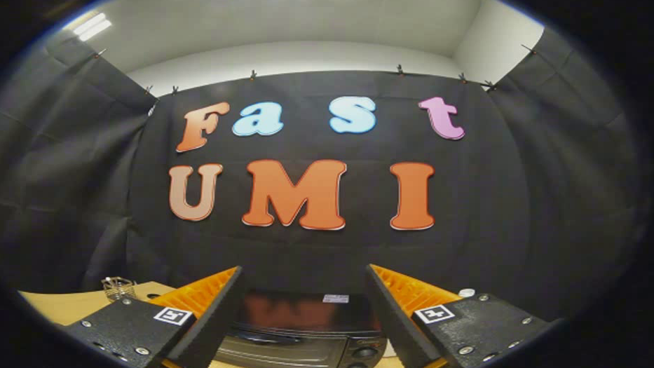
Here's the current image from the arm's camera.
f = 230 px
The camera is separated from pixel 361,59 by 6.7 ft.
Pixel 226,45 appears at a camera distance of 6.8 ft.
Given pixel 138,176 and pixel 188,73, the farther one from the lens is pixel 188,73.
